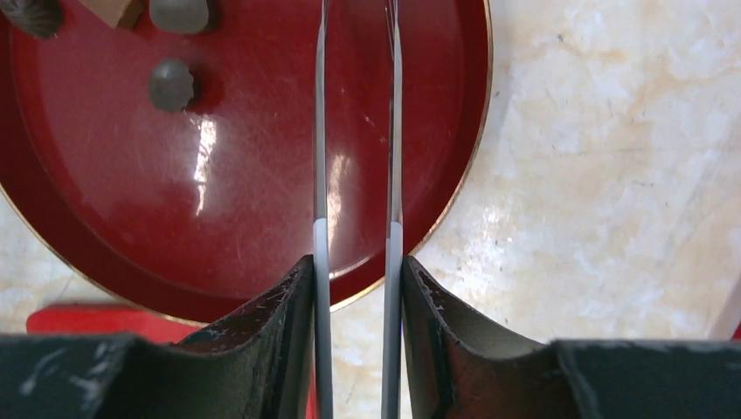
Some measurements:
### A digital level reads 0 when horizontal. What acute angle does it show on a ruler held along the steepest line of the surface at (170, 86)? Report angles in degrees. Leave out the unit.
1

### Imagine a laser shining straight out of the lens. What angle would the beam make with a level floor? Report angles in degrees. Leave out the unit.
79

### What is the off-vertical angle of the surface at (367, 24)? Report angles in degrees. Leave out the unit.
89

